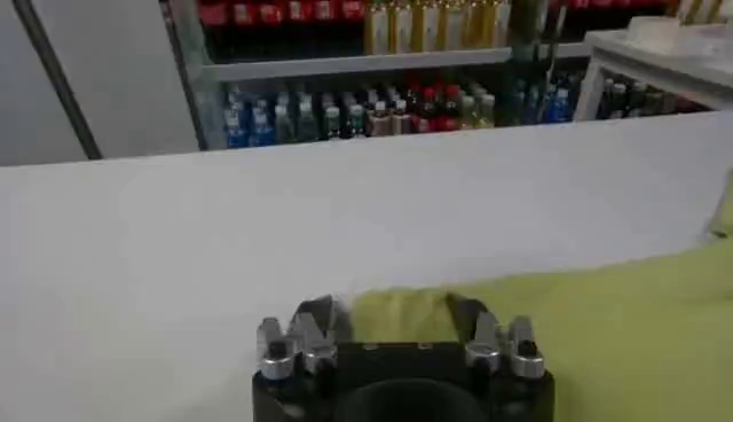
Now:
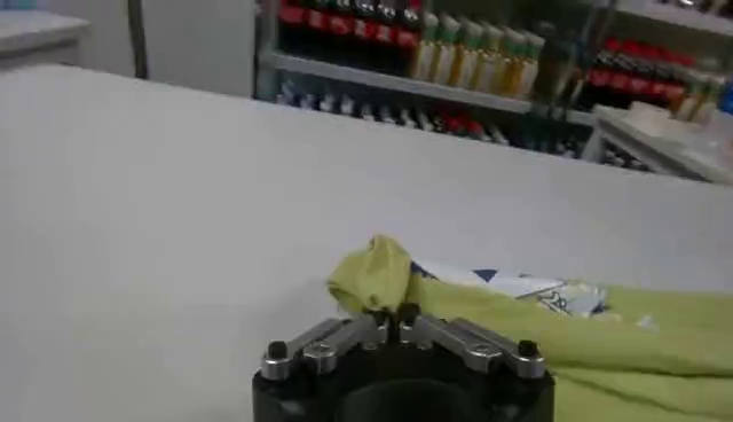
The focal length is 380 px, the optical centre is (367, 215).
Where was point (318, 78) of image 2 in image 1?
[266, 79]
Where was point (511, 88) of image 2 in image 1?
[485, 36]
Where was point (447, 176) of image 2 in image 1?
[447, 208]
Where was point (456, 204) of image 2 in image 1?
[475, 264]
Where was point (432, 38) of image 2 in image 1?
[383, 0]
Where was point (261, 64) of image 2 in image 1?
[194, 83]
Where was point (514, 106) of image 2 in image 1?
[493, 55]
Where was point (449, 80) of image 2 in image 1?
[412, 45]
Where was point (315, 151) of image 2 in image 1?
[250, 224]
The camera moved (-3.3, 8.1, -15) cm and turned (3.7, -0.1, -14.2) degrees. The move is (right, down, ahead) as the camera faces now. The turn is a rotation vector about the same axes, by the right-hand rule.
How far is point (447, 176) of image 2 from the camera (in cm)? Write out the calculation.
Same point in image 1: (447, 208)
Lens distortion: small
With the camera's turn undone = (447, 208) rotated by (-3.7, 0.1, 14.2) degrees = (444, 252)
Shift in y = 252 - 176 = 76 px
Pixels from centre = 252 - 215 = 37 px
Depth = (focal length · move down - pixels from centre · move ahead) / shift = (380 · 8.1 - 37 · (-15)) / 76 = (3078 - (-555)) / 76 = 3633 / 76 = 47.8 cm
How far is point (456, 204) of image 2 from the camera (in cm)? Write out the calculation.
Same point in image 1: (475, 264)
Lens distortion: small
With the camera's turn undone = (475, 264) rotated by (-3.7, 0.1, 14.2) degrees = (459, 315)
Shift in y = 315 - 204 = 111 px
Pixels from centre = 315 - 215 = 100 px
Depth = (focal length · move down - pixels from centre · move ahead) / shift = (380 · 8.1 - 100 · (-15)) / 111 = (3078 - (-1500)) / 111 = 4578 / 111 = 41.2 cm
